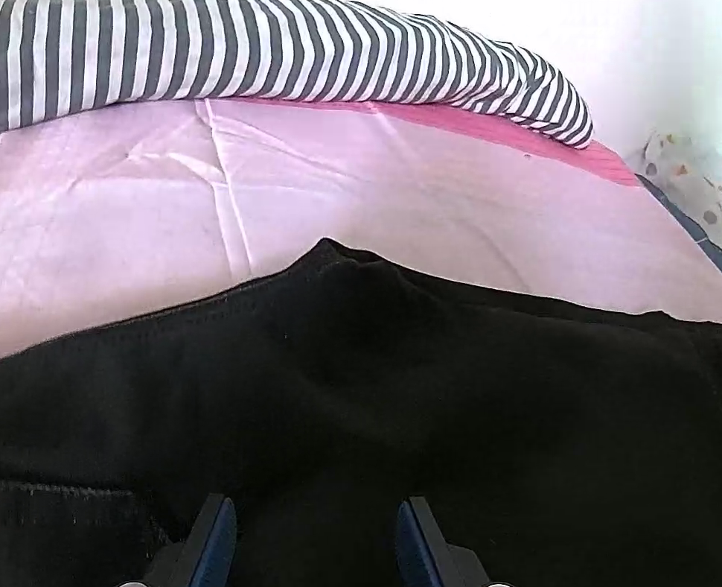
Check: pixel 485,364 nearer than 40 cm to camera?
Yep
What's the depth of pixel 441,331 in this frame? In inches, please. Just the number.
7.2
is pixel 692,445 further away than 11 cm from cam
Yep
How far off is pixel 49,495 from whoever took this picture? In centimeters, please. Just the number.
8.9
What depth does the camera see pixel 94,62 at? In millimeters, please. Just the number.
244
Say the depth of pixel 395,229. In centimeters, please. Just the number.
24.8
